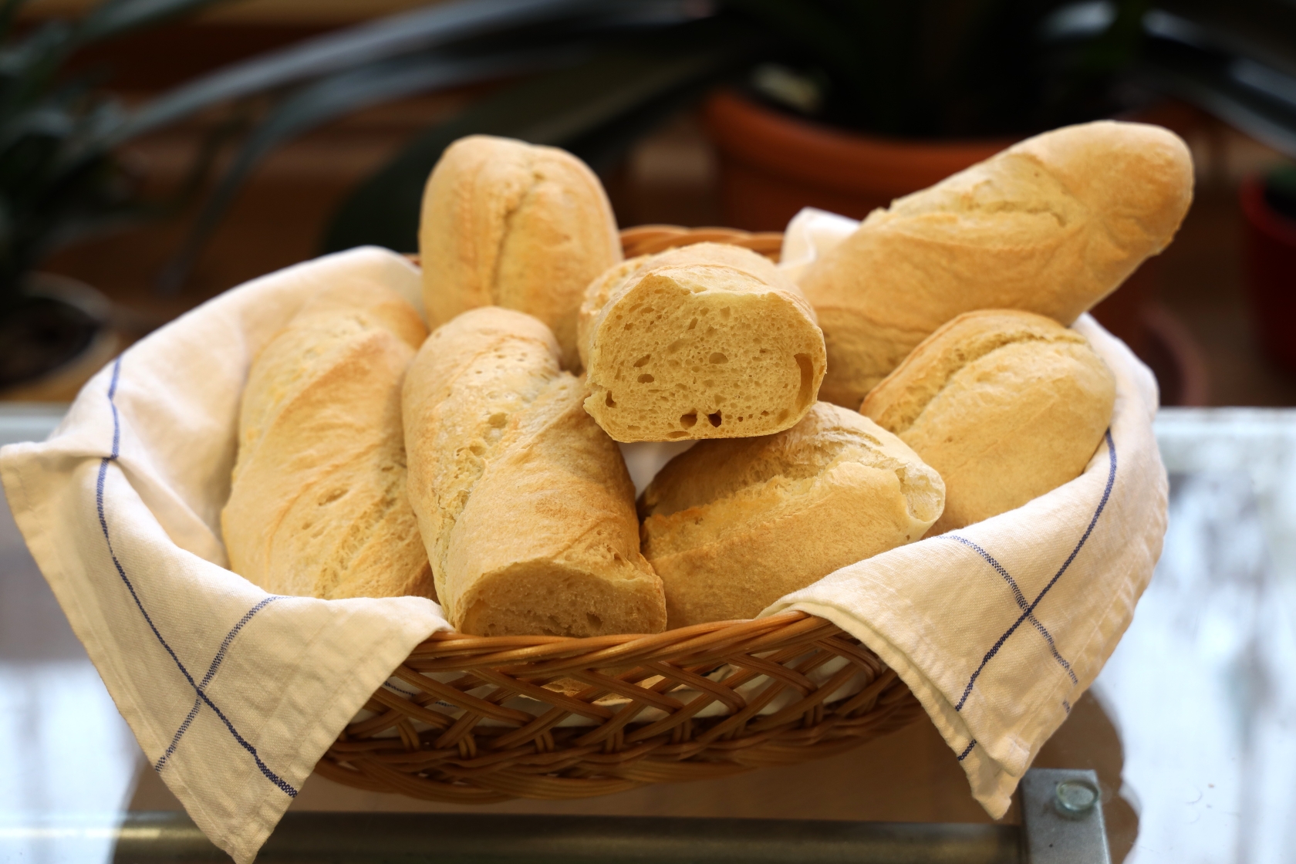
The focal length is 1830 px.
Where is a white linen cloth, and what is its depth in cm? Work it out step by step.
Location: (1010, 582)
Opposite edges: (973, 794), (1082, 318)
Apparent size = √((1082 − 973)² + (794 − 318)²) = 488 px
Physical size ≈ 13.5 cm
Depth = focal length × physical size / apparent size = 1830 × 13.5 / 488 = 50.6 cm
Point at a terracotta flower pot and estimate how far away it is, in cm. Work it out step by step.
Location: (819, 163)
Opposite edges: (720, 161), (1011, 143)
Apparent size = √((1011 − 720)² + (161 − 143)²) = 292 px
Physical size ≈ 15.2 cm
Depth = focal length × physical size / apparent size = 1830 × 15.2 / 292 = 95.3 cm
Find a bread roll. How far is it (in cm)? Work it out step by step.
Location: (1000, 245)
Opposite edges: (821, 322), (1186, 156)
Apparent size = √((1186 − 821)² + (322 − 156)²) = 401 px
Physical size ≈ 13.2 cm
Depth = focal length × physical size / apparent size = 1830 × 13.2 / 401 = 60.2 cm
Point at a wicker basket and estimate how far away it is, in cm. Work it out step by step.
Location: (617, 692)
Opposite edges: (316, 770), (855, 640)
Apparent size = √((855 − 316)² + (770 − 640)²) = 554 px
Physical size ≈ 15.1 cm
Depth = focal length × physical size / apparent size = 1830 × 15.1 / 554 = 49.9 cm
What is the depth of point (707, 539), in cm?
53.4
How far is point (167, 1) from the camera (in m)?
0.963
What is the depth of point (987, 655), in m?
0.502
